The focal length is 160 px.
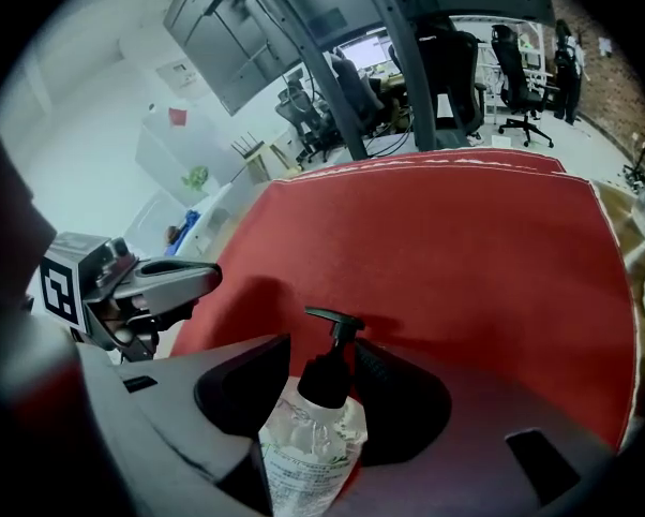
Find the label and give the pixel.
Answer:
(304,478)

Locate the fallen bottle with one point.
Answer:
(309, 443)

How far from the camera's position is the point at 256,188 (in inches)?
21.81

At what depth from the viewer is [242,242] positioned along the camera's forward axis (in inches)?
12.72

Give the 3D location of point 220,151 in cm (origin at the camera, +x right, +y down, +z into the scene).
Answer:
(-90.6, -93.5, 113.1)

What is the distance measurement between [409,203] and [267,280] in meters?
0.218

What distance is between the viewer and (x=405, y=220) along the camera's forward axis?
17.0 cm

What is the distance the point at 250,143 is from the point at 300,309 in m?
2.254

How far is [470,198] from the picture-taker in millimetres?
140

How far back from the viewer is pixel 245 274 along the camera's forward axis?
262 mm

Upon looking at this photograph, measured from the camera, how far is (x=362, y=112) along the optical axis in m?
1.218

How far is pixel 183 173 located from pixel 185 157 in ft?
0.410

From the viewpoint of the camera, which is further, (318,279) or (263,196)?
(263,196)

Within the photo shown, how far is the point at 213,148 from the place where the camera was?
1072 mm

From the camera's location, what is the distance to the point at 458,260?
122 millimetres

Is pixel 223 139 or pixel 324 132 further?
pixel 324 132

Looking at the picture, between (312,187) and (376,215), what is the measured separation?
165mm

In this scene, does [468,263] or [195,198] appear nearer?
[468,263]

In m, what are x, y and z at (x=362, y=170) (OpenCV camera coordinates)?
(0.070, -0.154, 0.256)
